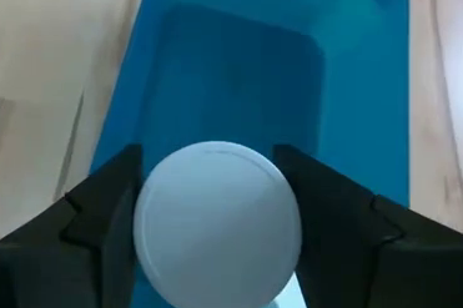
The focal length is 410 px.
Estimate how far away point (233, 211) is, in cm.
8.1
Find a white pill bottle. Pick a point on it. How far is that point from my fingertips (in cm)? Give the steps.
Where the fingertips would meet: at (218, 166), depth ≈ 10.9 cm
White pill bottle: at (219, 230), depth ≈ 8.0 cm
Ahead = object depth - fingertip depth = 8.0 - 10.9 = -2.9 cm
Right of the fingertips ≈ -0.3 cm
Down from the fingertips ≈ 0.8 cm
Distance = √(ahead² + right² + down²) = √((-2.9)² + (-0.3)² + 0.8²) = 3.0 cm
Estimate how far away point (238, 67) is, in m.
0.246
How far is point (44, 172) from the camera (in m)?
0.208
